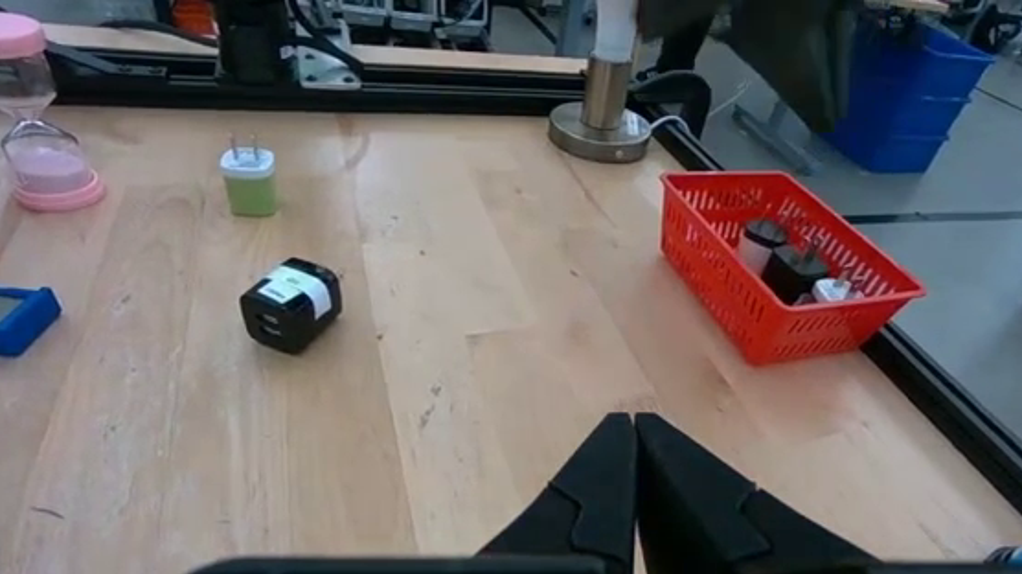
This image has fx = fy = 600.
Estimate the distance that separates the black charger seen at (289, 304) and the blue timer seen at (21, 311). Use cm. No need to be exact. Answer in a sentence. It's about 12 centimeters.
